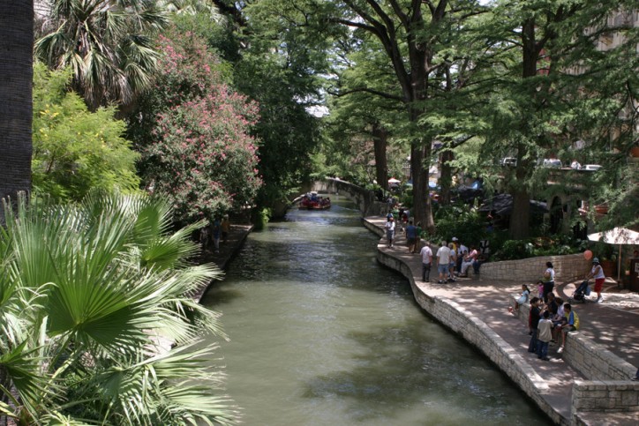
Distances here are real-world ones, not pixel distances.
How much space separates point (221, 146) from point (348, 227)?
72.3 feet

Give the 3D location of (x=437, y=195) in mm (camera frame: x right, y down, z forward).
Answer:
(8892, -1332, 45250)

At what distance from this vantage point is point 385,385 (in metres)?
12.1

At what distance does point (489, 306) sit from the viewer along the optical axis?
16406 millimetres

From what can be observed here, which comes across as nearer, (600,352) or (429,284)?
(600,352)

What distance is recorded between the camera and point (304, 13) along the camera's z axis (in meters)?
27.5

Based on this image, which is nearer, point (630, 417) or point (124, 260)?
point (124, 260)

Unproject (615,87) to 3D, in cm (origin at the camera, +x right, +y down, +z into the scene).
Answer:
(658, -278, 1332)

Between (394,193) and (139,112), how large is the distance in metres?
33.1

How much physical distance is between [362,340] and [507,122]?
24.7 feet

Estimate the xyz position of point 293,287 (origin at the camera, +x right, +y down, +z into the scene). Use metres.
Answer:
(-0.93, 2.65, 21.41)

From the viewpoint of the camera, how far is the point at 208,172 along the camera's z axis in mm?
19906

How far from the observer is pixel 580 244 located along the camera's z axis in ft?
68.5

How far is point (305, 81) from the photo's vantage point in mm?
31859

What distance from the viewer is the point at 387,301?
19.7 metres

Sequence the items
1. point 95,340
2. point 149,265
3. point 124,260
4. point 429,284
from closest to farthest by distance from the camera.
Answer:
1. point 95,340
2. point 124,260
3. point 149,265
4. point 429,284

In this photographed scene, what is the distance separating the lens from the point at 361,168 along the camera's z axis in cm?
6144

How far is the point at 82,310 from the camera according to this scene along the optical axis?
4887mm

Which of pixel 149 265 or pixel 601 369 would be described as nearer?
pixel 149 265

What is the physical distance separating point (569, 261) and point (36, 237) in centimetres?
1813

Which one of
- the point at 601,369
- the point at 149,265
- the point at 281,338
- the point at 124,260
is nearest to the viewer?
the point at 124,260

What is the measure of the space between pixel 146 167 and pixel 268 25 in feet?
43.6

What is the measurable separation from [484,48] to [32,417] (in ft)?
71.0
